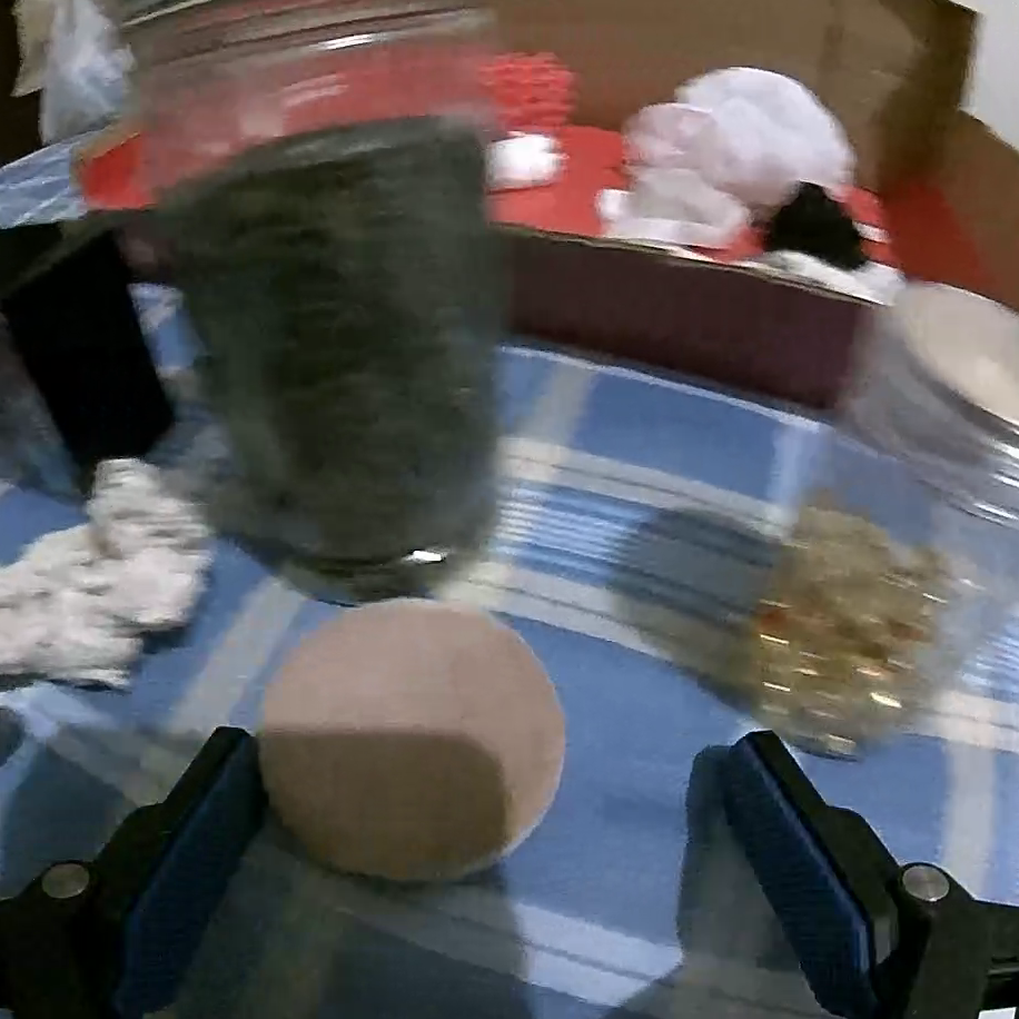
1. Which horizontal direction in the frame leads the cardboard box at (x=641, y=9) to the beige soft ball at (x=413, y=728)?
Left.
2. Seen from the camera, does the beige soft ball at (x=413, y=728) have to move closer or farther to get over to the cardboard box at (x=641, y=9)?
Farther.
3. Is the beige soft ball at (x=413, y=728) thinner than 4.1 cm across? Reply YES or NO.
NO.
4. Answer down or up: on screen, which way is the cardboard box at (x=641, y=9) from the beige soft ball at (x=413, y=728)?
Up.
